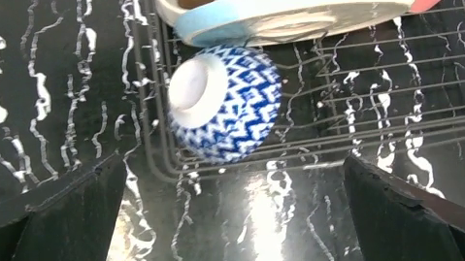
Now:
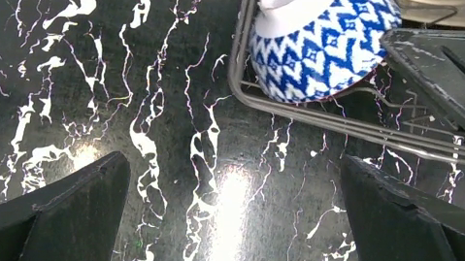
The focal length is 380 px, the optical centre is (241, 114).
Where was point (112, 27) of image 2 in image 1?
[24, 125]
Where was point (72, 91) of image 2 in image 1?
[7, 187]
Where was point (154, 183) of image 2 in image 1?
hidden
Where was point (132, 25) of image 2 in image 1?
[39, 118]
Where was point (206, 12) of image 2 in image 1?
[97, 86]
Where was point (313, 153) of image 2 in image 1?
[222, 170]
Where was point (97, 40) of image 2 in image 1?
[15, 140]
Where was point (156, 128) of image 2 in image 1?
hidden
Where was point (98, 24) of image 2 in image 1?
[13, 127]
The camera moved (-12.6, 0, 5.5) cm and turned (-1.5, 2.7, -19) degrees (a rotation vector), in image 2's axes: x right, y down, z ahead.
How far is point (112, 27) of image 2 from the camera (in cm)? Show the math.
Match in image 1: (24, 125)
Lens distortion: small
Corrected for the turn = (24, 125) rotated by (1.5, -2.7, 19) degrees = (10, 39)
Parallax in x = 10 - 112 = -102 px
Pixels from centre = 10 - 241 = -231 px
Depth = (focal length * move right - pixels from centre * move ahead) / parallax = (380 * (-12.6) - (-231) * 5.5) / (-102) = (-4788 - (-1270.5)) / (-102) = -3517.5 / (-102) = 34.5 cm
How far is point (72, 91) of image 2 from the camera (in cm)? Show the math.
Match in image 1: (7, 187)
Lens distortion: small
Corrected for the turn = (7, 187) rotated by (1.5, -2.7, 19) degrees = (-28, 94)
Parallax in x = -28 - 72 = -100 px
Pixels from centre = -28 - 241 = -269 px
Depth = (focal length * move right - pixels from centre * move ahead) / parallax = (380 * (-12.6) - (-269) * 5.5) / (-100) = (-4788 - (-1479.5)) / (-100) = -3308.5 / (-100) = 33.1 cm
